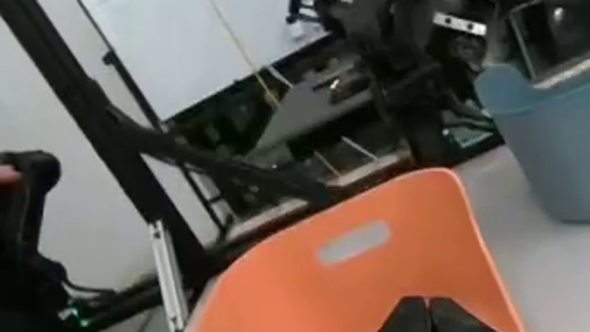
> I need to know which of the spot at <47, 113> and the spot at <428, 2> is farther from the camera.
The spot at <47, 113>.
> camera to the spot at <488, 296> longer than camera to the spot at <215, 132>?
No.
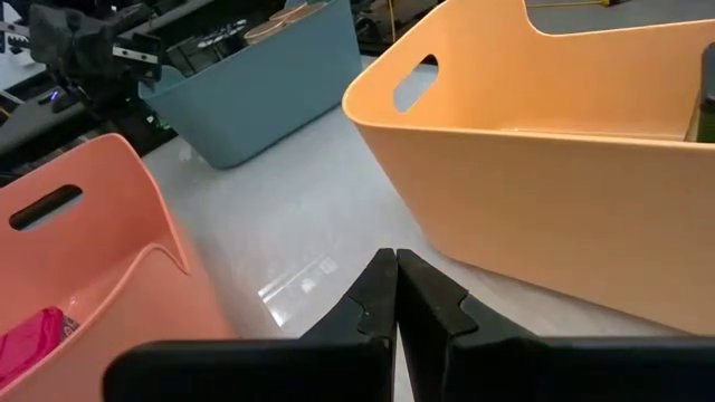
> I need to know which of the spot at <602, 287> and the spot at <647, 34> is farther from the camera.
The spot at <647, 34>.
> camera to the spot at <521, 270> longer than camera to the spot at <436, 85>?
No.
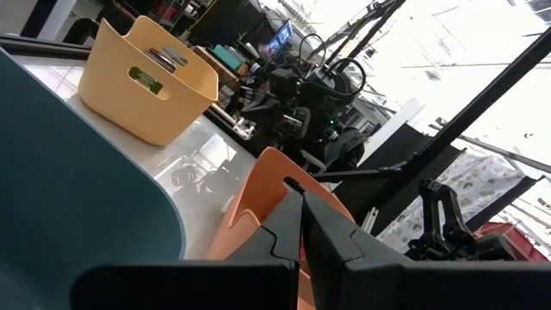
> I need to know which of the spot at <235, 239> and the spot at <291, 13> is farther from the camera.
The spot at <291, 13>.
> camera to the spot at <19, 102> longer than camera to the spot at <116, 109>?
No.
